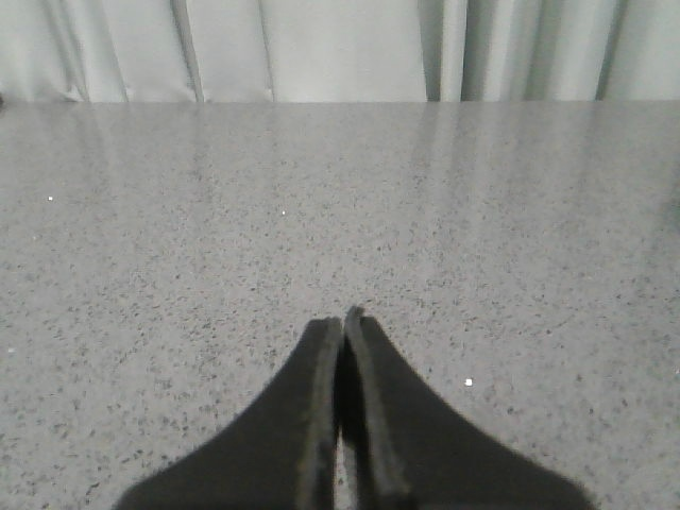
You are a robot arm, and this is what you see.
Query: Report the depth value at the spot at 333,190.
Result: 42.2 cm.
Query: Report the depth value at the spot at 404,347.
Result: 25.6 cm.
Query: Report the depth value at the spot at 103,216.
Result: 38.5 cm.
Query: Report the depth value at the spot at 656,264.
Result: 32.3 cm.
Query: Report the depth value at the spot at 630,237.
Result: 35.1 cm.
